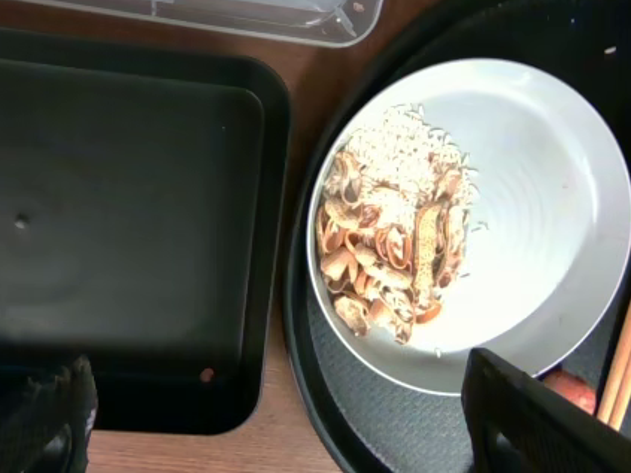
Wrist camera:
Prompt: If a hand at the photo's centre retreats from the shallow black tray at [48, 169], does it go left or right?
Response: right

Prompt: With 12 o'clock as straight ahead, which is closer to the direction of the shallow black tray at [48, 169] for a viewer in front of the camera looking back at it: 9 o'clock or 3 o'clock?
Response: 3 o'clock

